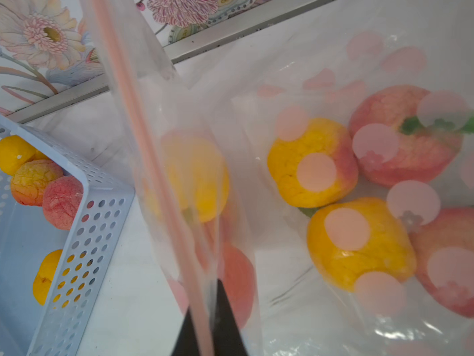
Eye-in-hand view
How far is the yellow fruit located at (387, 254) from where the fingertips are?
Around 115 millimeters to the yellow fruit located at (387, 254).

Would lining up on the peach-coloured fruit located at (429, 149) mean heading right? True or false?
True.

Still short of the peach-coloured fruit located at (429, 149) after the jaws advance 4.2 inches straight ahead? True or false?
False.

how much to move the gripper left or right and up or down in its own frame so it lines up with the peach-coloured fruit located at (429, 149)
To line the gripper up with the peach-coloured fruit located at (429, 149) in its own frame, it should move 133 millimeters right and 37 millimeters up.

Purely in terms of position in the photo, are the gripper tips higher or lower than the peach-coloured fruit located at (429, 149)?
In the photo, the gripper tips appear lower than the peach-coloured fruit located at (429, 149).

